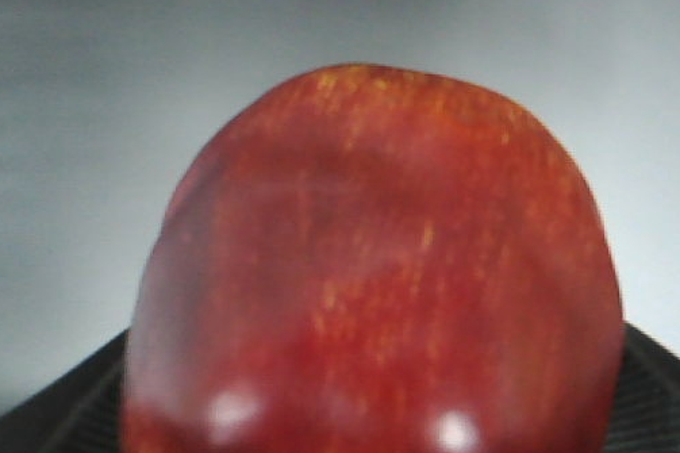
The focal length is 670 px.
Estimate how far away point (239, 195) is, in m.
0.087
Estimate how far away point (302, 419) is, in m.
0.081
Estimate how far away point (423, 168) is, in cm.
8.8
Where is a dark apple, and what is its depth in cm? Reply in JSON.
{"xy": [373, 357], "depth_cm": 7.4}
